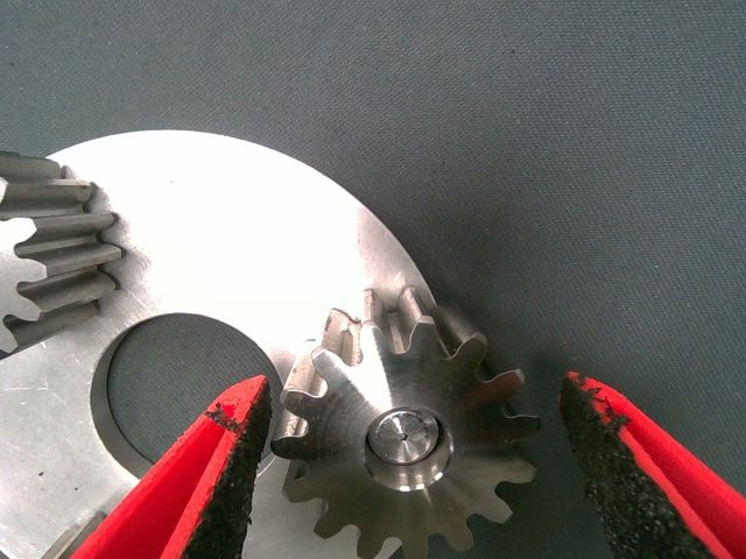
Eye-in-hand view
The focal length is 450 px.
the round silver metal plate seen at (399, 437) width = 1.3 cm
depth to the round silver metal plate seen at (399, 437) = 8.7 cm
